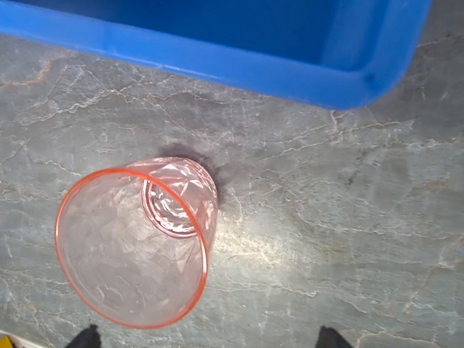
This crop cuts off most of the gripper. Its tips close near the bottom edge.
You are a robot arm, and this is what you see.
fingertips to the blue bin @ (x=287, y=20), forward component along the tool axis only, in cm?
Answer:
Close to 13.8 centimetres.
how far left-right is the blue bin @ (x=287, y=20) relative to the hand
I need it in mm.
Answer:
Roughly 53 millimetres right.
